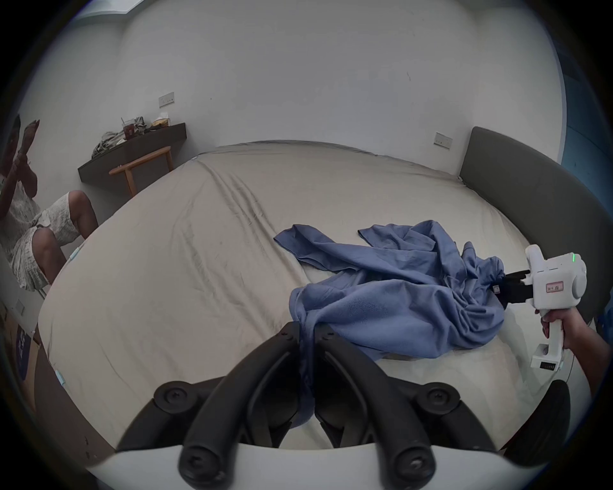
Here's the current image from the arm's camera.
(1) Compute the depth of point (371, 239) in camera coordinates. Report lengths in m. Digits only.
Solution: 0.361
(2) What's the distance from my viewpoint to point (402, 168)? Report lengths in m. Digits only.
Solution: 0.898
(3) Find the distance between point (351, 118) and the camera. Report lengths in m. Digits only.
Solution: 1.012
